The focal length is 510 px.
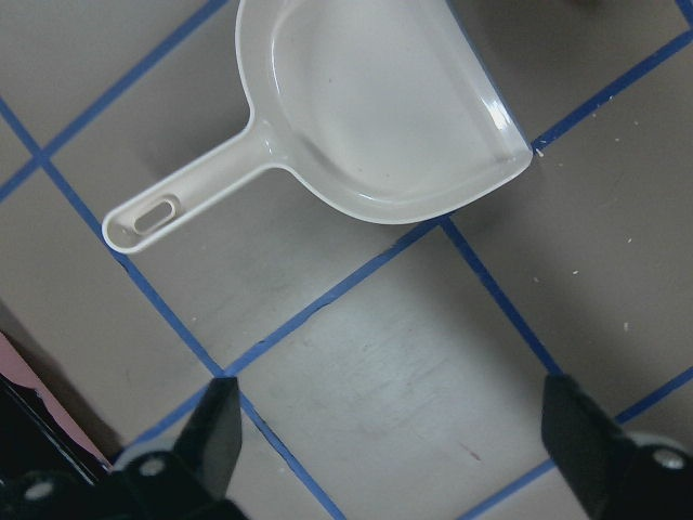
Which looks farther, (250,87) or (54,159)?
(54,159)

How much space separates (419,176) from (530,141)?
92mm

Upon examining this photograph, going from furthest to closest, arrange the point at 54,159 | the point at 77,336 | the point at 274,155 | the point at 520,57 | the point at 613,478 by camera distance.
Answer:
the point at 77,336 → the point at 54,159 → the point at 520,57 → the point at 274,155 → the point at 613,478

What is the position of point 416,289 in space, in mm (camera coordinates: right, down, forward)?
(52, 27, 431)

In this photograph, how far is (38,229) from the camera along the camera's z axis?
0.435m

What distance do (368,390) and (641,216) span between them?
0.271 meters

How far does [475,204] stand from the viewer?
41.6 cm

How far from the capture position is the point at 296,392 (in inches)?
17.84

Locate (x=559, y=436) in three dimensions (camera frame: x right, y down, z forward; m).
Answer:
(0.053, 0.046, 0.131)

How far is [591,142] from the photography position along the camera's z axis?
1.321ft

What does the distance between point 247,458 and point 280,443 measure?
3.6 cm

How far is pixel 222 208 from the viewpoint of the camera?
1.394ft

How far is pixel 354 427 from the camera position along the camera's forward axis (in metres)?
0.457

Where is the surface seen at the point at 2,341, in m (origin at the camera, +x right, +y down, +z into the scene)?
(-0.313, 0.074, 0.448)

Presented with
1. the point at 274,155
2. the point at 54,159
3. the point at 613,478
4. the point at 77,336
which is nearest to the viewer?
the point at 613,478

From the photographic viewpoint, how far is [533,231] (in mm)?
418

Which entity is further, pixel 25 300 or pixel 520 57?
pixel 25 300

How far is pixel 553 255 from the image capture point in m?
0.421

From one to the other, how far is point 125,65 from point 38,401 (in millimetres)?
303

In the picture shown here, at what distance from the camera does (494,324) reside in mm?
433

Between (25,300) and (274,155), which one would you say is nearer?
(274,155)

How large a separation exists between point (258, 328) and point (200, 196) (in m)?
0.140

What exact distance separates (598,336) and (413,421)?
17.6 cm
